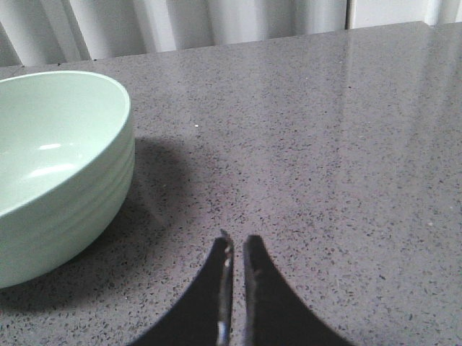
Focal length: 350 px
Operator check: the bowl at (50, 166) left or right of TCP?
left
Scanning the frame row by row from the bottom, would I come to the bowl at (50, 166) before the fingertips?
no
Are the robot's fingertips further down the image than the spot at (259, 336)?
no
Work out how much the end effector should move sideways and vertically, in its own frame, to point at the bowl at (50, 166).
17.0 cm left; 4.8 cm down
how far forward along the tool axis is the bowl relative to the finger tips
21.9 cm
